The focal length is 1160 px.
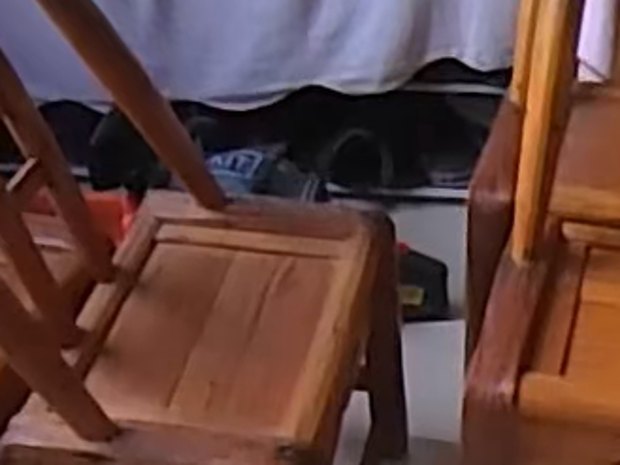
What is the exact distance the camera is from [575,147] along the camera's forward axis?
48.32 inches

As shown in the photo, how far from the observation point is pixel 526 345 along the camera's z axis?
3.153ft

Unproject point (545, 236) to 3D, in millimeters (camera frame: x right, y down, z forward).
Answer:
(219, 4, 1075)

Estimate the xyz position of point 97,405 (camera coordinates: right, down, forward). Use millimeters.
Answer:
(-170, 139, 919)

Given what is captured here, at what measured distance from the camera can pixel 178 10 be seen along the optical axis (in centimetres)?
154.5

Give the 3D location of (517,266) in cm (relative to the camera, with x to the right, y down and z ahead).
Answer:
(18.6, 3.1, 103.5)

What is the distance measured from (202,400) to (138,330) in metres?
0.12

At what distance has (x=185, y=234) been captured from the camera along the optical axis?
1.16m

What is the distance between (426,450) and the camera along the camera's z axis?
131.4cm

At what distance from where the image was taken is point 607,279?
1.05 meters

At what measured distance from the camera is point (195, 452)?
89.1 cm

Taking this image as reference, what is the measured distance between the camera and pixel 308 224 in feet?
3.74

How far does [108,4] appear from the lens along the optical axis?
5.025 ft
